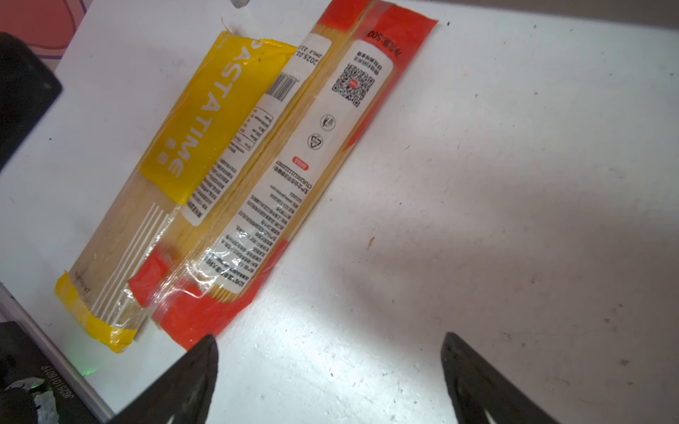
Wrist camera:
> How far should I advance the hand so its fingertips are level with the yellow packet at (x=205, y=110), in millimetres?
146 mm
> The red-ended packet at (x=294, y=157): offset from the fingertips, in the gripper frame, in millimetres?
21 mm to the left / 44 mm up / 104 mm forward
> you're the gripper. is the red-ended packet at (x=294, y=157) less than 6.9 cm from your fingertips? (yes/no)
no
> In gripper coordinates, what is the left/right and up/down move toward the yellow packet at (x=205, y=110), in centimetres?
9.5 cm to the left / 6.9 cm up
